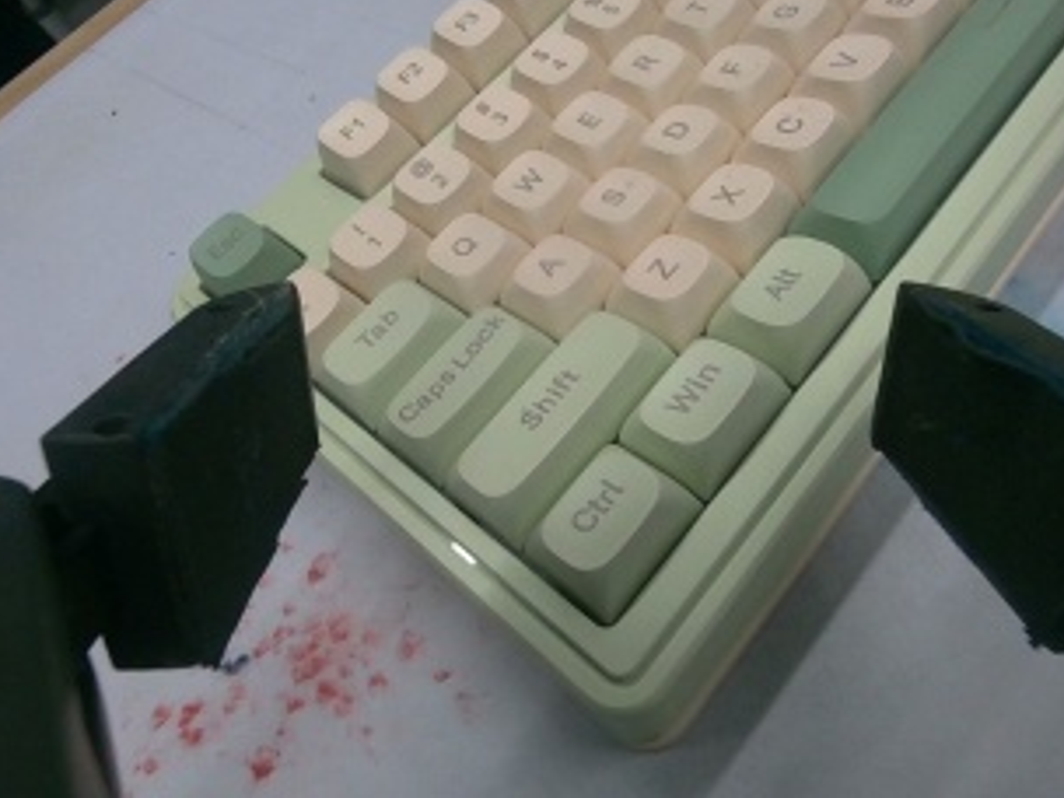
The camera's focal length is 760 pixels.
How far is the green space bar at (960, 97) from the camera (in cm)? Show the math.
True span ≈ 1.7 cm
Opposite edges: (922, 66), (998, 128)
Span in the image = sqrt((998 - 922)^2 + (128 - 66)^2) = 98 px
Depth = focal length * true span / span in the image = 760 * 1.7 / 98 = 13.2 cm
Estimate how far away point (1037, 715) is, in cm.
10.4
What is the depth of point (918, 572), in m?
0.119
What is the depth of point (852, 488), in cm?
12.3
